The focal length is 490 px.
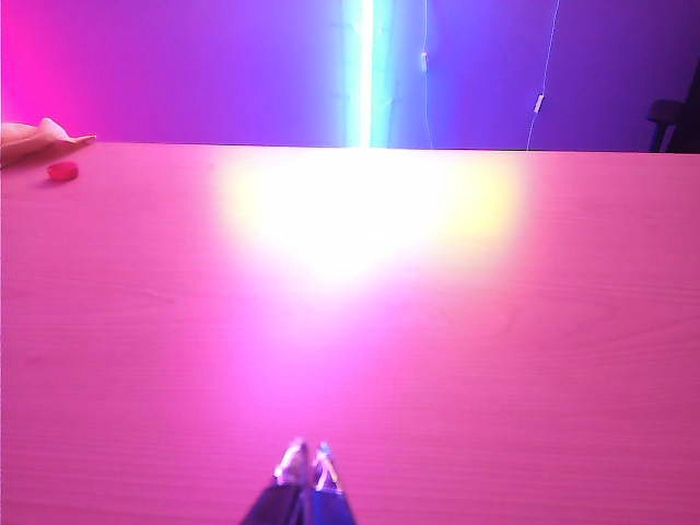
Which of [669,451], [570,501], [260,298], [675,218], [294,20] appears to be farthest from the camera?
[294,20]

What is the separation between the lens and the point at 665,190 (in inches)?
22.61

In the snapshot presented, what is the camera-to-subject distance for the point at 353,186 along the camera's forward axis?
0.586 m

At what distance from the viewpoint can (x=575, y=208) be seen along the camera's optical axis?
535 mm

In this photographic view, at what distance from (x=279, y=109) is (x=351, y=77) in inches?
11.78

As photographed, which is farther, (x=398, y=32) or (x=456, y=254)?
(x=398, y=32)

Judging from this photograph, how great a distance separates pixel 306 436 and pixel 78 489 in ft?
0.378

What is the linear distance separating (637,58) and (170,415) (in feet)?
6.384

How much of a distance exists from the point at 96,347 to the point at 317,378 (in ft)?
0.508

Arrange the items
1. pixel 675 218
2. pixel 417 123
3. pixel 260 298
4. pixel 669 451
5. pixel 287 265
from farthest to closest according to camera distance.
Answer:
1. pixel 417 123
2. pixel 675 218
3. pixel 287 265
4. pixel 260 298
5. pixel 669 451

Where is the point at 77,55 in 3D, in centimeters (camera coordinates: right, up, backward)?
(-102.5, 75.8, -181.0)

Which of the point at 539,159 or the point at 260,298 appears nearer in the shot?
the point at 260,298

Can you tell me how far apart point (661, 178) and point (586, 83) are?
1.346 metres

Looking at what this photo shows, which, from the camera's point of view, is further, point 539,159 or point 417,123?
point 417,123

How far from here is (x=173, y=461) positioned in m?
0.262

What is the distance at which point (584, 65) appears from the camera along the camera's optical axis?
68.39 inches

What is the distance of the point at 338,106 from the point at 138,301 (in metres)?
1.602

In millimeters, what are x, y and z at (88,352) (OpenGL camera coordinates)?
(-181, -59, -333)

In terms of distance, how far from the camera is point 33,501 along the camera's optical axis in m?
0.241

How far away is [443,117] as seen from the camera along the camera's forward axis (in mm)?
1861

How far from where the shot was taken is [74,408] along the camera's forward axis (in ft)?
0.958

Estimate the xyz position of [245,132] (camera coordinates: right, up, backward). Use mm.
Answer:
(-442, 509, -1933)

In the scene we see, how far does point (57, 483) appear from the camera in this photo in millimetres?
249
